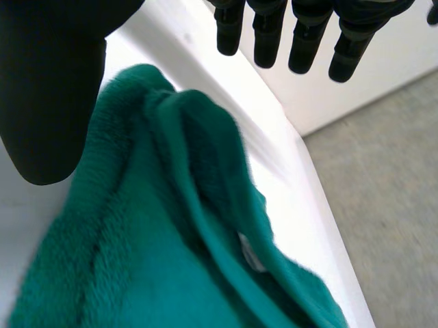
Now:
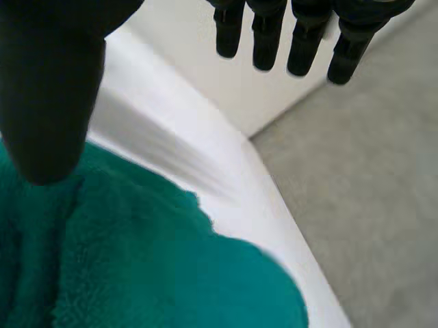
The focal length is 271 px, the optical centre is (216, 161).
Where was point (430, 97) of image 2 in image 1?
out of view
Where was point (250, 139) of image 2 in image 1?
[302, 137]
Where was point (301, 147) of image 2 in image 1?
[358, 154]
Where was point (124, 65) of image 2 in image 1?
[198, 38]
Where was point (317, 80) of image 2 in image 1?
[390, 86]
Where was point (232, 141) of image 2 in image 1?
[287, 136]
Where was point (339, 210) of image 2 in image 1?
[392, 230]
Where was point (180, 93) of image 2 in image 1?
[244, 77]
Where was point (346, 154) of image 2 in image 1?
[411, 171]
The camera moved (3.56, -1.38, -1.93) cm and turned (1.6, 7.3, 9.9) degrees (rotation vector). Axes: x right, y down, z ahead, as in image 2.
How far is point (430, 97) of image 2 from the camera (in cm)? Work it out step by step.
In image 1: out of view, so can't triangulate
Estimated depth ≈ 64.8 cm
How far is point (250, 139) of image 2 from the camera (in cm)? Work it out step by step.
In image 1: (302, 137)
Lens distortion: small
Corrected for the turn = (302, 137) rotated by (-1.6, -7.3, -9.9) degrees = (261, 134)
Parallax in x = 261 − 250 = 11 px
Pixels from centre = 261 − 216 = 45 px
Depth = (focal length × move right − pixels from centre × move ahead) / parallax = (271 × 3.56 − 45 × (-1.93)) / 11 = (964.76 − (-86.85)) / 11 = 1051.61 / 11 = 95.6 cm
